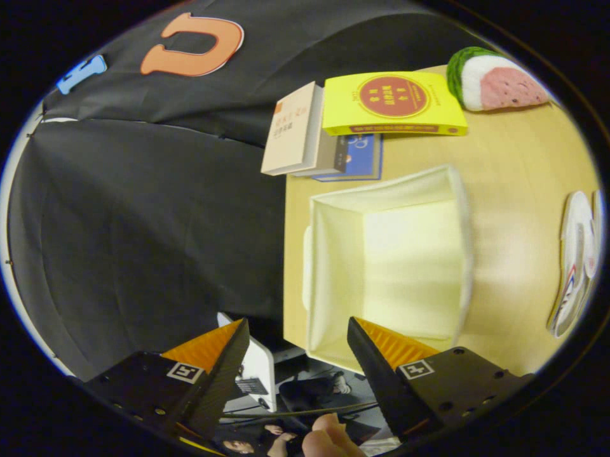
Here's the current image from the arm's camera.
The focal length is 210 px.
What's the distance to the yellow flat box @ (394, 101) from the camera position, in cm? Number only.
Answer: 27.6
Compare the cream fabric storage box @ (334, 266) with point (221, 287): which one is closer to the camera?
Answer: cream fabric storage box @ (334, 266)
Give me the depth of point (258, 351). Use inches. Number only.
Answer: 25.7
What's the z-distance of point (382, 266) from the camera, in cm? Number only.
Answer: 34.2
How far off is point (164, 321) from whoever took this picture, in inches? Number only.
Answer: 28.1
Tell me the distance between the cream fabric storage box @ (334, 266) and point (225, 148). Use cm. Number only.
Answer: 82.6
